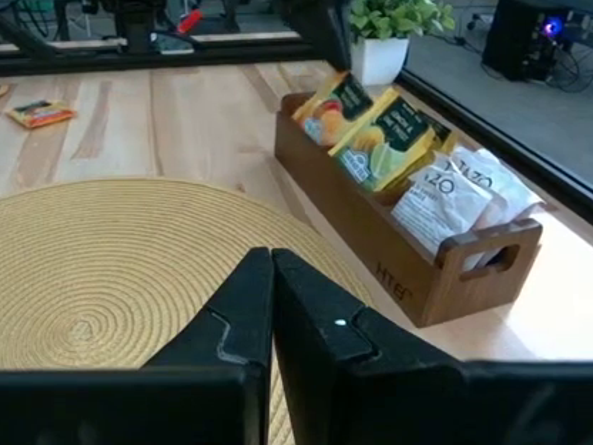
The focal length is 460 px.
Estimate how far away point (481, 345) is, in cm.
27.7
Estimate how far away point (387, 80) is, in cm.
66.1
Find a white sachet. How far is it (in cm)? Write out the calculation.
Pixel: (444, 203)
Edges: (414, 237), (461, 176)
Size in the image = √((461 − 414)² + (237 − 176)²) = 77 px
Physical size ≈ 4.8 cm
Depth = focal length × physical size ÷ size in the image = 460 × 4.8 ÷ 77 = 28.7 cm
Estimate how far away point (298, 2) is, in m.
0.388
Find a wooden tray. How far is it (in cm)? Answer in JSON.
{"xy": [441, 294], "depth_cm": 28.2}
